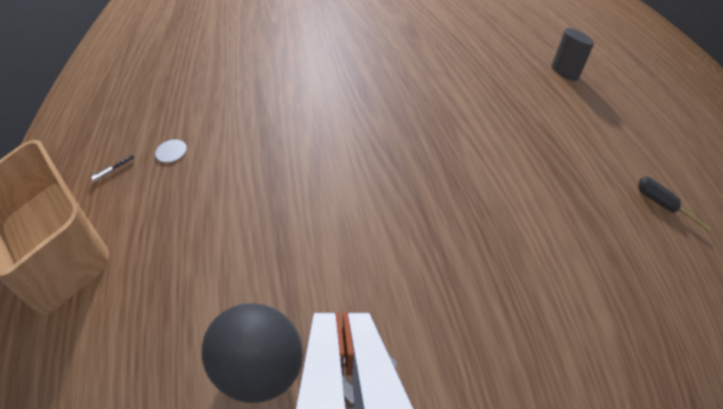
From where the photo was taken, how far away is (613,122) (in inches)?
12.75

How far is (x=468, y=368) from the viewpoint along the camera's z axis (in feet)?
0.55

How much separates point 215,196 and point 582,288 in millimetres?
222

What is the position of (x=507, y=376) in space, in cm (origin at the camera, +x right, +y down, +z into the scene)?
(7.2, 8.1, 16.7)

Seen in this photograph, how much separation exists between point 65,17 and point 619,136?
120.1cm

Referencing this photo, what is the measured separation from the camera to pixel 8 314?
0.15 m

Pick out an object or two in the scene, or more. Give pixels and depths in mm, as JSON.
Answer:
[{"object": "cylinder", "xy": [571, 53], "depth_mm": 341}, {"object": "coin", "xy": [171, 151], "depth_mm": 235}, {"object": "ball", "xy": [251, 352], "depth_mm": 125}, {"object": "bolt", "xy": [112, 168], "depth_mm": 217}, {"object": "tray", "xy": [29, 216], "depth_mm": 186}, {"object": "screwdriver", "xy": [665, 198], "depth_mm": 249}]

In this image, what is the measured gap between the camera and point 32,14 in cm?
59.2

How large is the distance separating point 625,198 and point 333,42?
28.6 cm

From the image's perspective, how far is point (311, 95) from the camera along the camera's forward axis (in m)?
0.29

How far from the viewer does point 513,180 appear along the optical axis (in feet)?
0.83

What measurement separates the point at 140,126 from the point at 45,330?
161 millimetres

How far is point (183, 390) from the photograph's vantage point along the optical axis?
0.15 meters

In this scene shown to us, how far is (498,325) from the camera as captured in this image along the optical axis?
18.4 cm

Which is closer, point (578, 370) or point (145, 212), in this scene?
point (578, 370)

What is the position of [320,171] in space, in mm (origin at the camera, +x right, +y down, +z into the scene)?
(-25, -20, 238)
